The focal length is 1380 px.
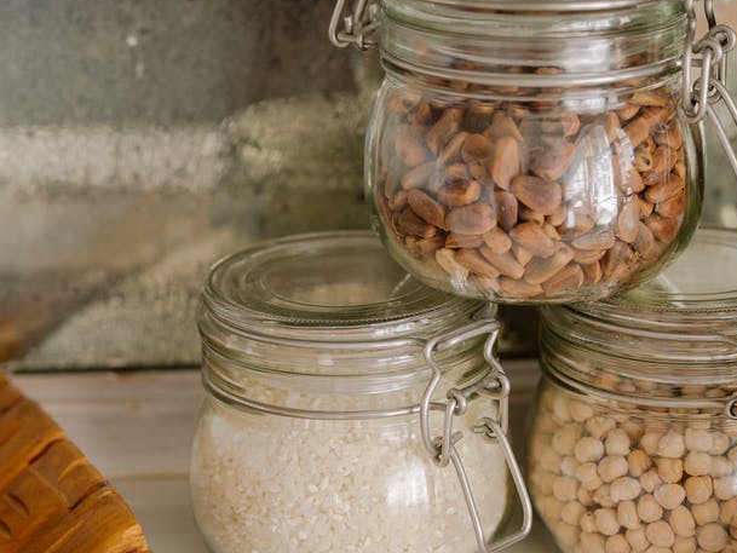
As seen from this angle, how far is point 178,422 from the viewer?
87 centimetres

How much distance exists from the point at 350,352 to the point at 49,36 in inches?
12.0

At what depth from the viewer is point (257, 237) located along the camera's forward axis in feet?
2.83

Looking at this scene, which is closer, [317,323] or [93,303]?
[317,323]

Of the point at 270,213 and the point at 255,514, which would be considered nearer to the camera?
the point at 255,514

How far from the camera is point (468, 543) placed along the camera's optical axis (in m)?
0.68

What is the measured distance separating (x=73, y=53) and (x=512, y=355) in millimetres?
328

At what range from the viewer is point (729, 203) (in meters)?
0.84

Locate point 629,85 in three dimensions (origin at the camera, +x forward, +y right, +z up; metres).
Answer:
(0.62, 0.12, 0.09)

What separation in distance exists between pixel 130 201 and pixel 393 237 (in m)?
0.26

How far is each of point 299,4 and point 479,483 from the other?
309 millimetres

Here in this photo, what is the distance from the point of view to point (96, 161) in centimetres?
84

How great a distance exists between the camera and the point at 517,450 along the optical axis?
82 centimetres

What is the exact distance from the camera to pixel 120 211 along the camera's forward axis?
2.81 ft

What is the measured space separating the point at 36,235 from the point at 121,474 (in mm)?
160

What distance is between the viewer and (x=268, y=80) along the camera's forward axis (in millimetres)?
826

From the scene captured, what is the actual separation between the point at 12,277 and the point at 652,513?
1.43ft

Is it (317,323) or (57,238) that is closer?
(317,323)

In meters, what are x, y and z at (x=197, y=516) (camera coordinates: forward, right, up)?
(0.70, -0.09, -0.12)

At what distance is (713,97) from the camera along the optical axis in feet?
2.17

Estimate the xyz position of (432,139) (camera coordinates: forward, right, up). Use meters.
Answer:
(0.62, 0.03, 0.06)
